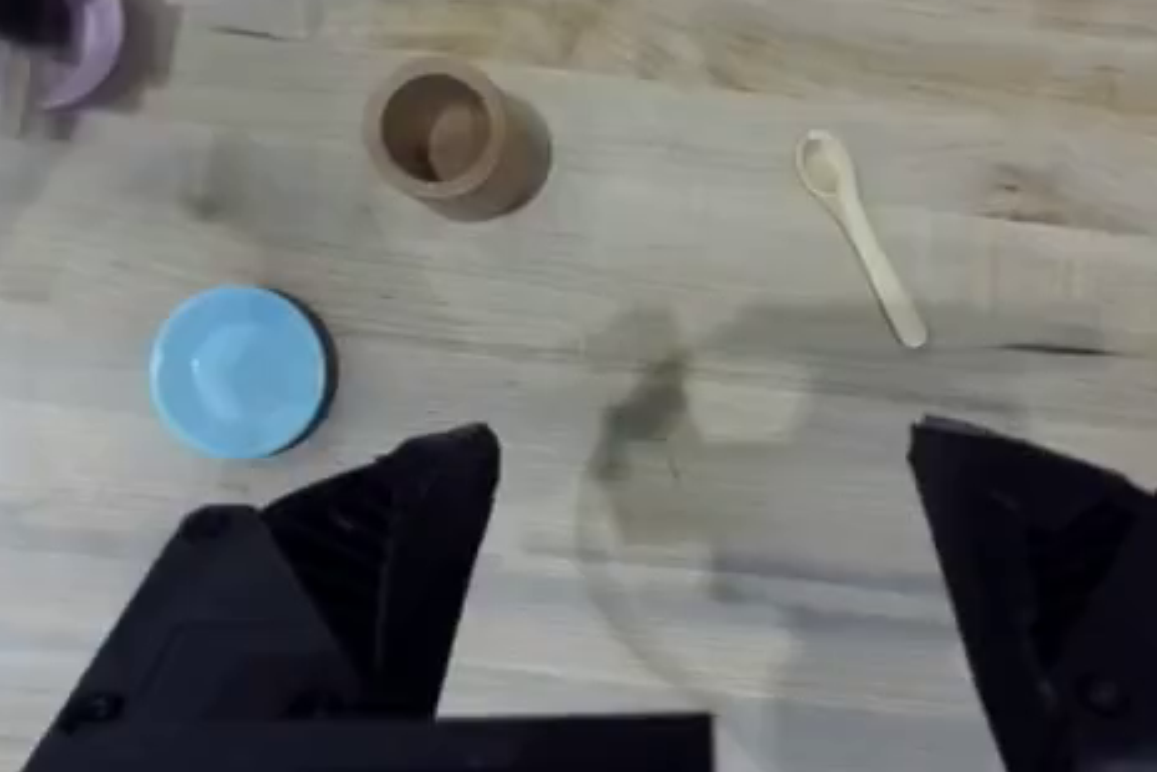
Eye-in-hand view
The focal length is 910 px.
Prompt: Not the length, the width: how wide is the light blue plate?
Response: 8.3 cm.

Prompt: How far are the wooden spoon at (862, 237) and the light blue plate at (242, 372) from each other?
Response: 29.2 cm.

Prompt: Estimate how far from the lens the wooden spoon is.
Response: 42.4 cm.

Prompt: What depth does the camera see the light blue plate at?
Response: 41.8 cm.

